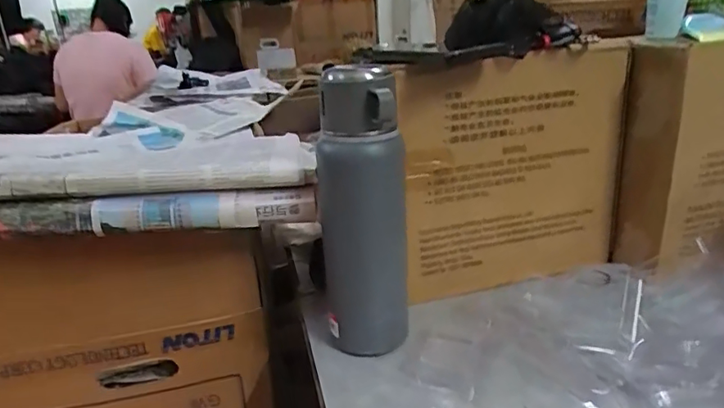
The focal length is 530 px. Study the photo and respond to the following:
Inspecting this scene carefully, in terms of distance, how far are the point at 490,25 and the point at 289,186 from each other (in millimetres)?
259

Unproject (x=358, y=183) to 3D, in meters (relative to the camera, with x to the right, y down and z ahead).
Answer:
(-0.003, -0.019, 0.469)

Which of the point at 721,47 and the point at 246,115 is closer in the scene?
the point at 721,47

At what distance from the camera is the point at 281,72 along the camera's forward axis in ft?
9.06

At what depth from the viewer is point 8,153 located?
0.83 m

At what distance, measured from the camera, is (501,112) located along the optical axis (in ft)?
1.84

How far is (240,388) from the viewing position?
26.73 inches

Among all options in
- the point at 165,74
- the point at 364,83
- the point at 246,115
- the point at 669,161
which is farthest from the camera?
the point at 165,74

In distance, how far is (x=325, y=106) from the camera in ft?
1.56

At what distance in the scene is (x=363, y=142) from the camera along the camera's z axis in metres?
0.46

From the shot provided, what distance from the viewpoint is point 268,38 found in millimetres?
2687

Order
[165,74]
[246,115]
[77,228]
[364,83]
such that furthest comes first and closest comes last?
1. [165,74]
2. [246,115]
3. [77,228]
4. [364,83]

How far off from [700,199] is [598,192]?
10.6cm

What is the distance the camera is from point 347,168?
46.8 cm

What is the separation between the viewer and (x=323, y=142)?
477 mm

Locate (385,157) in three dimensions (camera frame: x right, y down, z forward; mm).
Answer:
(20, -40, 460)

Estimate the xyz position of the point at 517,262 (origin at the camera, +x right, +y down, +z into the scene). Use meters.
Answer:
(0.185, 0.070, 0.628)

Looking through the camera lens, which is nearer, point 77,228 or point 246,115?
point 77,228

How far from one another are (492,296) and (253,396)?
1.107ft

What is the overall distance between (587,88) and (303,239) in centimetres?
43.3

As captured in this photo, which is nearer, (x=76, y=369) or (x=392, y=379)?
(x=392, y=379)

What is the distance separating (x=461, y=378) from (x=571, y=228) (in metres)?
0.25

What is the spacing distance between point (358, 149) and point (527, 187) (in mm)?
241
